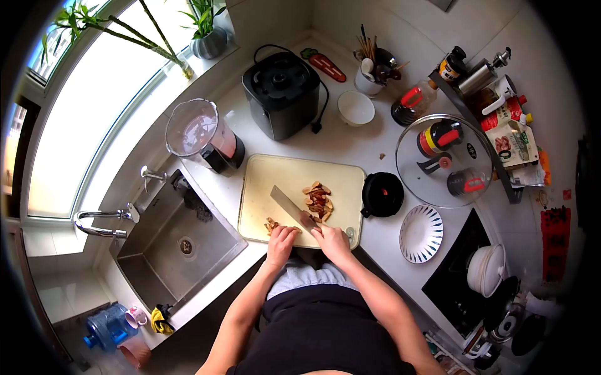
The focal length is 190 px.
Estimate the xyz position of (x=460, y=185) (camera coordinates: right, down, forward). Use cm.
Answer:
(62.3, 0.3, 53.4)

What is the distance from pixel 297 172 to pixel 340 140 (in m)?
0.181

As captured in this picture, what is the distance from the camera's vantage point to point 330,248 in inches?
17.98

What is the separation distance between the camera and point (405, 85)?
1.878 ft

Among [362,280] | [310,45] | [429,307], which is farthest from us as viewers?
[310,45]

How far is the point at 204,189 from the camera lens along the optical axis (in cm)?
60.0

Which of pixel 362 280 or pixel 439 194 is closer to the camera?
pixel 362 280

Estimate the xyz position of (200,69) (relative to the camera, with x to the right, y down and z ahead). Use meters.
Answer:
(-0.329, -0.394, 0.513)

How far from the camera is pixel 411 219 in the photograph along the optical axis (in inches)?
22.50

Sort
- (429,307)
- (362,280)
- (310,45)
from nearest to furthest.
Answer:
(362,280) → (429,307) → (310,45)

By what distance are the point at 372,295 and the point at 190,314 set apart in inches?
26.58

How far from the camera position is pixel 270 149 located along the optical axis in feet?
2.014

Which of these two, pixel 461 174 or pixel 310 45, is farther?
pixel 310 45

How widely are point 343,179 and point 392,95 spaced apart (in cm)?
41.0

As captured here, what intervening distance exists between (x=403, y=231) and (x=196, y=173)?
2.461ft

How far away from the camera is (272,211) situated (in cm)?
58.6

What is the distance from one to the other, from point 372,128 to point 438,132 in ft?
0.812

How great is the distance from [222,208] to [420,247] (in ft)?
2.283

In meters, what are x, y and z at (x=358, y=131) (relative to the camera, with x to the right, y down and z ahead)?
(0.214, -0.185, 0.627)

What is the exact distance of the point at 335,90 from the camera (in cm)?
65.1

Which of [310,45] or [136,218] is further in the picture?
[310,45]

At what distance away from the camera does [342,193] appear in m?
0.593

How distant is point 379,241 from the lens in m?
0.596
